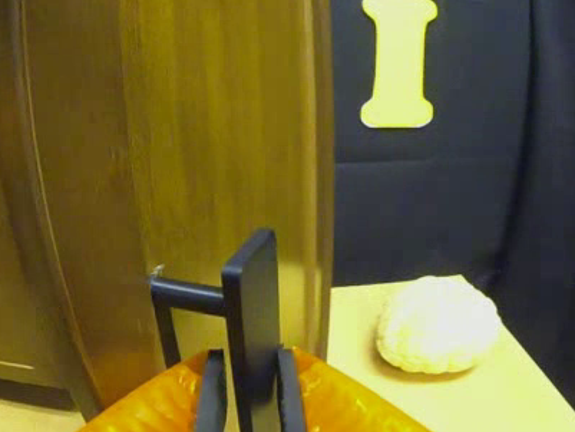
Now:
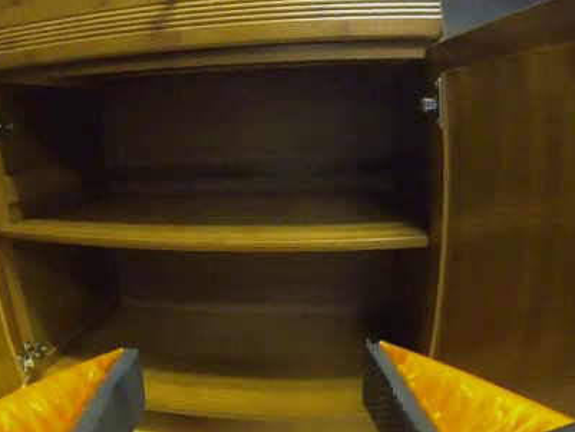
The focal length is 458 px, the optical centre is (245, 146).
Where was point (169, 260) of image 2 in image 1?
hidden
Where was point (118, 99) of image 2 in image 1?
out of view
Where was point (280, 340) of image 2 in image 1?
hidden
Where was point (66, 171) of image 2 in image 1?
out of view
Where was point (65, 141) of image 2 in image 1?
out of view
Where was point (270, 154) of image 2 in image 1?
hidden
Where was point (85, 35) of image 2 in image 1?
out of view
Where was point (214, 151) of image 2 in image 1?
hidden
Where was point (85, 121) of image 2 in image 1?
out of view
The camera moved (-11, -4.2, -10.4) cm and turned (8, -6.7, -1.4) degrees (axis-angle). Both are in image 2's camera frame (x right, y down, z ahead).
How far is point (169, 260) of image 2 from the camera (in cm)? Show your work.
Same point in image 1: hidden, so can't triangulate
Depth ≈ 90.4 cm
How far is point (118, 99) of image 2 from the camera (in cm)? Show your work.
Same point in image 1: out of view, so can't triangulate
Depth ≈ 90.0 cm
